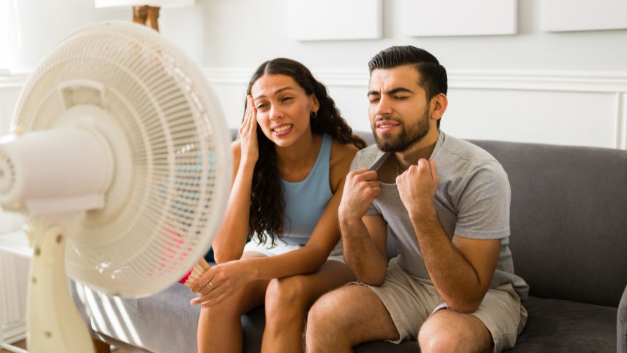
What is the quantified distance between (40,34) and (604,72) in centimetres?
223

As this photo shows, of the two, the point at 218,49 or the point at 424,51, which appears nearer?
the point at 424,51

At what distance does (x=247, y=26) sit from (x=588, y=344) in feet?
6.89

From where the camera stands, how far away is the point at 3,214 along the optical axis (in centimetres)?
278

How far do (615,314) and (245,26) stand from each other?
2028 mm

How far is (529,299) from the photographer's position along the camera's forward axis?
2025 millimetres

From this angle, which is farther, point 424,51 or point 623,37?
point 623,37

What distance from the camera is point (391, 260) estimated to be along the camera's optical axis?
2.06 meters

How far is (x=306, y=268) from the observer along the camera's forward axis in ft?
6.31

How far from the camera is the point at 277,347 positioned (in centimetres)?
180

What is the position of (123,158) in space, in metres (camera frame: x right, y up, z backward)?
(-0.24, 0.02, -0.89)

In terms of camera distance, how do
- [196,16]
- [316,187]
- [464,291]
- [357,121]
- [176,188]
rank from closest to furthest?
[176,188], [464,291], [316,187], [357,121], [196,16]

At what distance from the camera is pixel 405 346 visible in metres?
1.70

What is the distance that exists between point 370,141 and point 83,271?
1.47m

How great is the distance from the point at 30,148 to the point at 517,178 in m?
1.56

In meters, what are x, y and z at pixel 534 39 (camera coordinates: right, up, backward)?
(0.75, 0.46, -2.36)

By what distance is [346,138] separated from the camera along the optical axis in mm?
2229

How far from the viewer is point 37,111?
3.20 ft

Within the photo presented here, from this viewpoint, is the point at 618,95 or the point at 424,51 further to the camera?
the point at 618,95

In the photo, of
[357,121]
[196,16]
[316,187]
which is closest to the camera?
[316,187]

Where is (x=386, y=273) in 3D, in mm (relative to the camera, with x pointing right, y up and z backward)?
(199, -264, -1912)

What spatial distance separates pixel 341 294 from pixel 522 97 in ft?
3.56

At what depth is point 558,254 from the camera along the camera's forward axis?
78.5 inches
